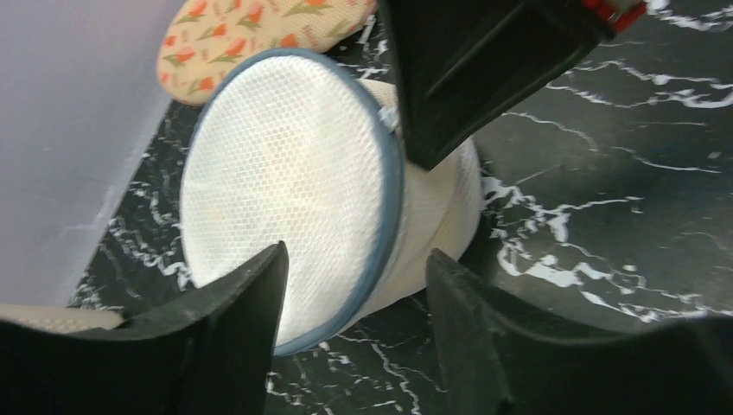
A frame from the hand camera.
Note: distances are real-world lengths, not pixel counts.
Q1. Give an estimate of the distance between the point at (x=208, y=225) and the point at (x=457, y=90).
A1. 17.0 cm

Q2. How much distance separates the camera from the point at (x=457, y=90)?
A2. 13.2 cm

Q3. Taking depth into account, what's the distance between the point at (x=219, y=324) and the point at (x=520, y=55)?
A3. 11.7 cm

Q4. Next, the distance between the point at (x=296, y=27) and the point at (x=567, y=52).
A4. 31.1 cm

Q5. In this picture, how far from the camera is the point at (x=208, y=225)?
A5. 23.1 cm

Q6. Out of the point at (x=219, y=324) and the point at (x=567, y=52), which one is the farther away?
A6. the point at (x=567, y=52)

